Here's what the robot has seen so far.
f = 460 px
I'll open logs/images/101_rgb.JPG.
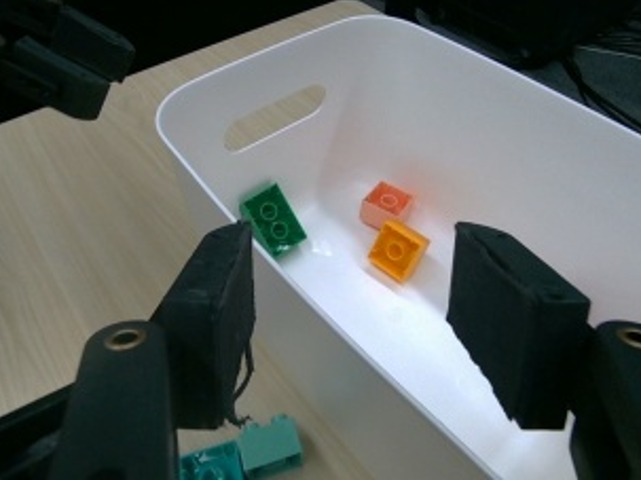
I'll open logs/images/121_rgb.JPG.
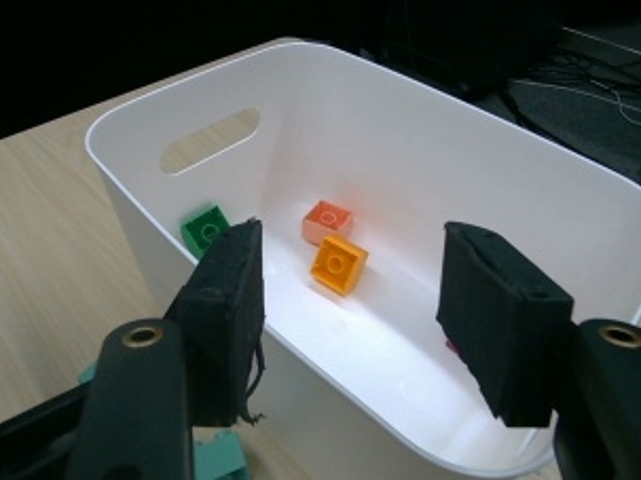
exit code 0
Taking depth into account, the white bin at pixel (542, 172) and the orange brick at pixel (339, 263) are 5.9 inches apart.
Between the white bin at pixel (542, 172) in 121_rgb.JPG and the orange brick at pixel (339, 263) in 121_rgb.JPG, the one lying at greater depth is the orange brick.
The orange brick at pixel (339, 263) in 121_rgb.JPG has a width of 1.4 inches.
